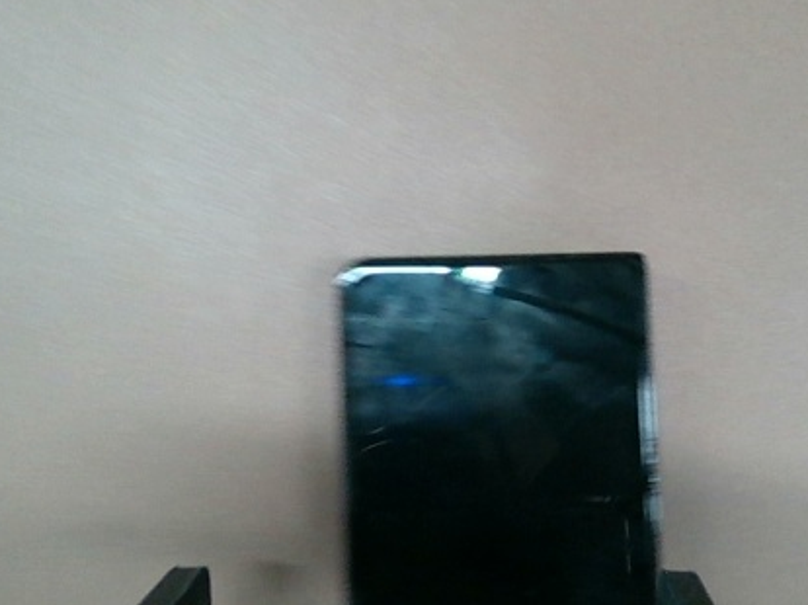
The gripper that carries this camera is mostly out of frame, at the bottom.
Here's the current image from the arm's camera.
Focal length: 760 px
Question: Distance and direction, both horizontal and vertical, from the gripper's aim to the phone?
[A] 1.3 cm right and 2.2 cm up
[B] 1.3 cm right and 2.2 cm down
Answer: [A]

